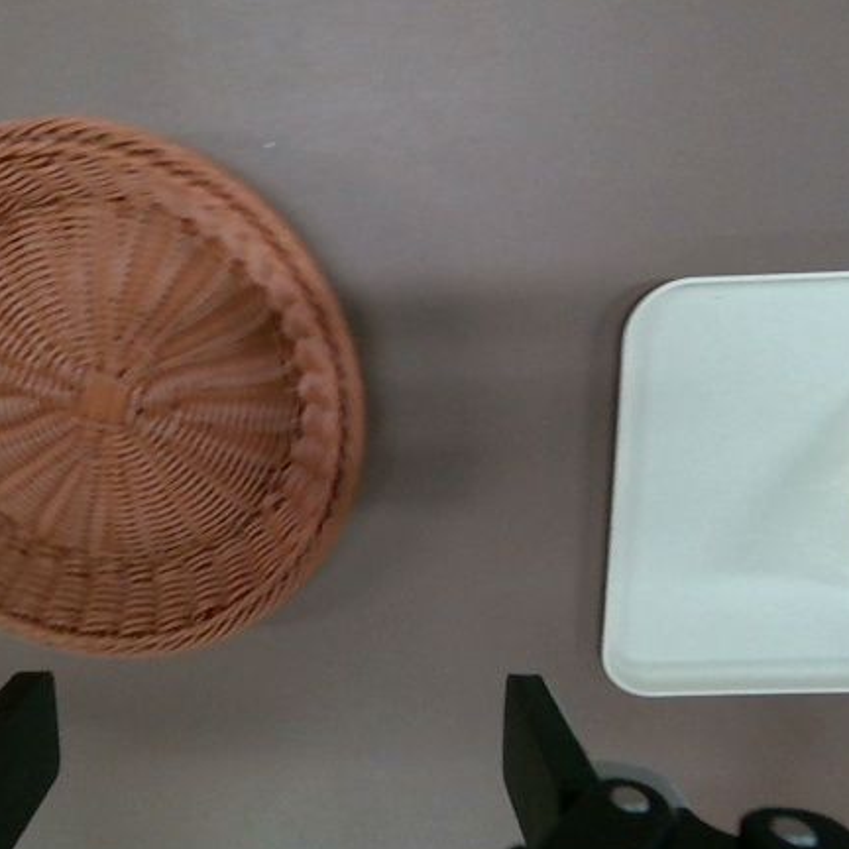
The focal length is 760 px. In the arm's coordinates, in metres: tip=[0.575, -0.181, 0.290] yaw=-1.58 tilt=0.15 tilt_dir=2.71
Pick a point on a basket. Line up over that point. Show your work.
Basket: pixel (83, 380)
Spot straight below the gripper: (343, 408)
Gap right in the picture ~ -0.151 m
Gap up in the picture ~ 0.005 m
Picture right, in the arm's axes = (cos(yaw), sin(yaw)) = (cos(-1.58), sin(-1.58)) = (-0.009, -1.000)
Picture up, in the arm's axes = (-sin(yaw), cos(yaw)) = (1.000, -0.009)
Move = gap right * picture right + gap up * picture up = -0.151 * (-0.009, -1.000) + 0.005 * (1.000, -0.009) = (0.006, 0.151) m
Goal = tip + move = (0.575, -0.181) + (0.006, 0.151) = (0.581, -0.030) m
Distance to move = sqrt(0.006**2 + 0.151**2) = 0.151 m
Already lined up (within 0.02 m)? 0.151 >= 0.02, so no
